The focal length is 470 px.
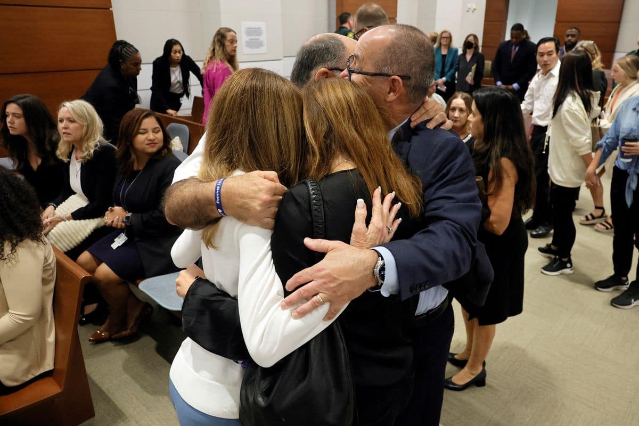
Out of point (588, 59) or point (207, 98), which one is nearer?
point (588, 59)

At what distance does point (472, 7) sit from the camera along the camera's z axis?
33.7 ft

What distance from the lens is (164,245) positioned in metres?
2.86

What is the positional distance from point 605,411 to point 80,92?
5.92m

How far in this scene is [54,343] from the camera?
205cm

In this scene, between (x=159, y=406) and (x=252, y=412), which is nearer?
(x=252, y=412)

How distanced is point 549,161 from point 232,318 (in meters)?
3.42

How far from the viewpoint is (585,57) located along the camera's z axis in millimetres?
3346

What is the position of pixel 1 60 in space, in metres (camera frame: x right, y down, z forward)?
(-3.36, -1.61, 5.00)

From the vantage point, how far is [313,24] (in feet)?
26.2

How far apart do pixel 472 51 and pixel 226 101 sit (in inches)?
294

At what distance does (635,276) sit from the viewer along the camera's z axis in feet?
12.1

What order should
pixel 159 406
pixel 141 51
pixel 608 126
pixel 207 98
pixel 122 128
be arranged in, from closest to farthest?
pixel 159 406 < pixel 122 128 < pixel 608 126 < pixel 207 98 < pixel 141 51

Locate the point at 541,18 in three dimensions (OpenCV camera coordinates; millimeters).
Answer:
(6201, -5429, 13195)

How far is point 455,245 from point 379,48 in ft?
2.00

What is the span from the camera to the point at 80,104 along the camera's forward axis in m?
3.12

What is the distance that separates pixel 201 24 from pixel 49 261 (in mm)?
5449

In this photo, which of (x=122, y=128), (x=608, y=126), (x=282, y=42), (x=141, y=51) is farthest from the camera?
(x=282, y=42)

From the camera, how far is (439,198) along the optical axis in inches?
46.6

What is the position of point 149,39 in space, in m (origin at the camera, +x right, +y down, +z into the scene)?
(-2.20, -2.25, 6.13)

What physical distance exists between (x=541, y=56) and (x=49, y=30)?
5.15 metres

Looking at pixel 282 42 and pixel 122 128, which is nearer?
pixel 122 128

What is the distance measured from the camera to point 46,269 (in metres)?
1.98
